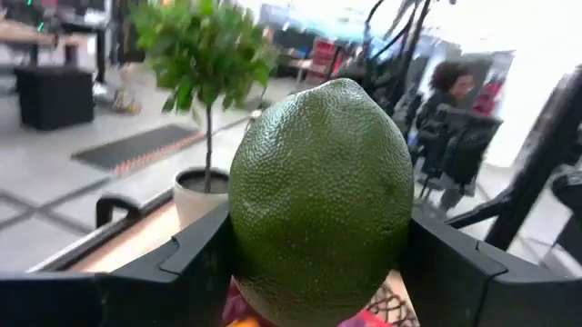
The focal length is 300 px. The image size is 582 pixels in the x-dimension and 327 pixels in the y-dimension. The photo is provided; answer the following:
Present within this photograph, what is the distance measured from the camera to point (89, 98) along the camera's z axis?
313.9 cm

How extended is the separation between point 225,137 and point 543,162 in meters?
3.50

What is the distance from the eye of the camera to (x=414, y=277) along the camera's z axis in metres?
0.09

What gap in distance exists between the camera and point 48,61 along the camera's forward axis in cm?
323.9

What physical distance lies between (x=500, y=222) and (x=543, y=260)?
9.288ft

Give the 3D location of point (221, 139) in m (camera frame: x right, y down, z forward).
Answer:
(-0.895, -0.333, 3.693)

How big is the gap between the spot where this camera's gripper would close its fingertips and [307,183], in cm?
3.5

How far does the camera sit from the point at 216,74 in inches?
17.03

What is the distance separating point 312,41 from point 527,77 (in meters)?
3.16

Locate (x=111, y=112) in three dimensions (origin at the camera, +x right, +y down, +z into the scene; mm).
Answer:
(-2314, -687, 3724)

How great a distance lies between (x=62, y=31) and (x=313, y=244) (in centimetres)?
440.2

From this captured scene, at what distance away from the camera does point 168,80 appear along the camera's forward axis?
43.1cm

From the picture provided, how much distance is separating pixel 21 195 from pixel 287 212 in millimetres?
2593

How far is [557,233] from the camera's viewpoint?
123.49 inches

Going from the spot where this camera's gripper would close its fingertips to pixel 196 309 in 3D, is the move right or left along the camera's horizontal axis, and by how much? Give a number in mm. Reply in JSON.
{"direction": "left", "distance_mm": 32}

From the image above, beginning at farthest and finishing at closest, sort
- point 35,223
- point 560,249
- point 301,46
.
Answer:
point 301,46 > point 560,249 > point 35,223

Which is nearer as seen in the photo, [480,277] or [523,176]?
[480,277]

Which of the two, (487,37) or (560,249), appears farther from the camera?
(487,37)

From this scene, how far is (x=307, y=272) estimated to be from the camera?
0.266 ft

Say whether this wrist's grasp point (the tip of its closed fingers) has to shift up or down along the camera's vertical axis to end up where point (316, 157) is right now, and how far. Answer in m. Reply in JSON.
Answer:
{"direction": "up", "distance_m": 0.021}

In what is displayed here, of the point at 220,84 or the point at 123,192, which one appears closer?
the point at 220,84

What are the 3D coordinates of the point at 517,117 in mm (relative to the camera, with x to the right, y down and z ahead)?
(3159, -679, 4086)

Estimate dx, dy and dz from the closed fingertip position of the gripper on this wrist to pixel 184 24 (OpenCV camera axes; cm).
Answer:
(-15.5, -20.8, 28.1)

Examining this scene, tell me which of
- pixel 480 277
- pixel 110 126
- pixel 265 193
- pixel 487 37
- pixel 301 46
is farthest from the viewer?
pixel 301 46

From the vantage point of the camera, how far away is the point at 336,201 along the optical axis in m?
0.08

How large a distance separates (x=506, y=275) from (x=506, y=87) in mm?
5158

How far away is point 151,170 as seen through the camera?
2602 mm
